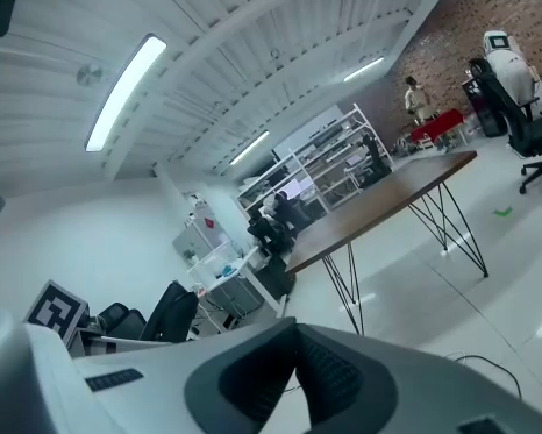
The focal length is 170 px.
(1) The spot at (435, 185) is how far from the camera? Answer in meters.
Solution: Roughly 0.48 m
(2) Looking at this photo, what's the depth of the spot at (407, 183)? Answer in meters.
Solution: Roughly 0.64 m
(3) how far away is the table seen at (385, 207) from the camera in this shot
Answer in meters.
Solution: Roughly 0.58 m
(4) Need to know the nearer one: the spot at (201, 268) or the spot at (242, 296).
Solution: The spot at (201, 268)
